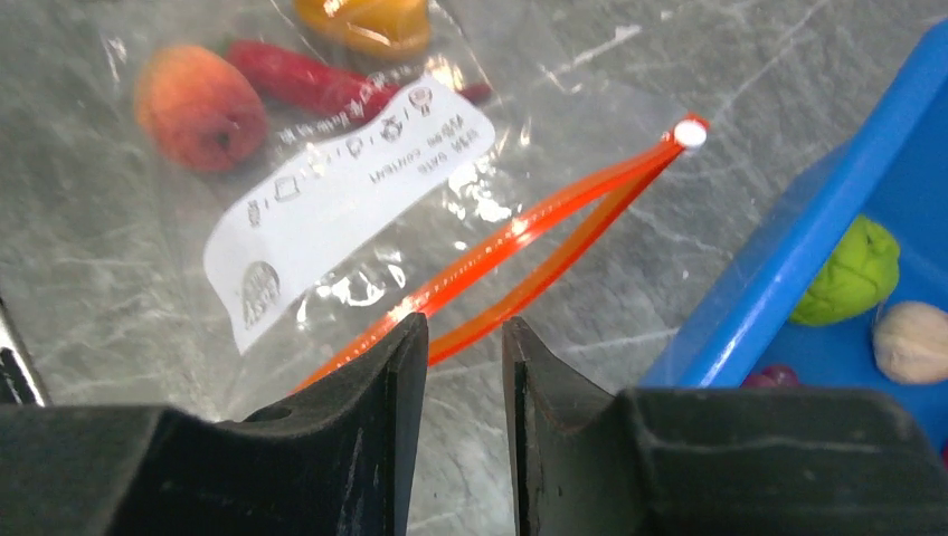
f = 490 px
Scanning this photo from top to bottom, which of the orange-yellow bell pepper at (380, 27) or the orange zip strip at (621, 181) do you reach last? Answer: the orange zip strip
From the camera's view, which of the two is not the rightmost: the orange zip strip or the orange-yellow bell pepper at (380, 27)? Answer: the orange-yellow bell pepper
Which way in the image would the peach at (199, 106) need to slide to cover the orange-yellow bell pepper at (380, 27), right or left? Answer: right
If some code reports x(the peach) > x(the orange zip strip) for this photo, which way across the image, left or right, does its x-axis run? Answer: left
